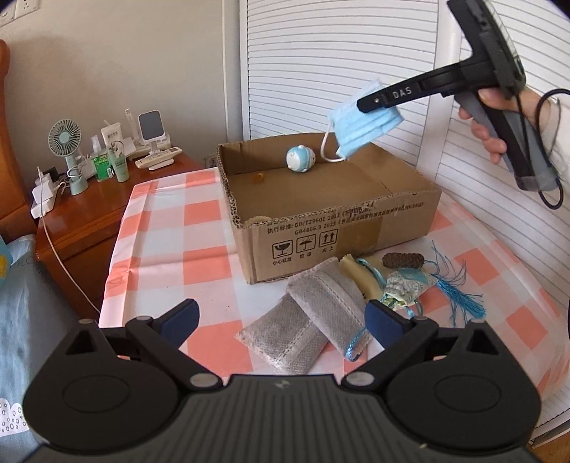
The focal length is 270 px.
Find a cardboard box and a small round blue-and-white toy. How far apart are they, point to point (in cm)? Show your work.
Cardboard box: pixel (367, 203), depth ~ 25.6 cm
Small round blue-and-white toy: pixel (299, 156), depth ~ 42.5 cm
Gap across the image ~ 11.5 cm
Depth gap = 42.5 - 25.6 = 16.9 cm
Total distance = sqrt(gap across the image**2 + depth gap**2) = sqrt(11.5**2 + 16.9**2) = 20.4 cm
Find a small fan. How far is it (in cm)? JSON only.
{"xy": [64, 139], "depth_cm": 48.5}
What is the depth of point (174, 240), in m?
0.331
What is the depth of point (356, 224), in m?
0.267
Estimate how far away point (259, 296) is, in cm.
26.7
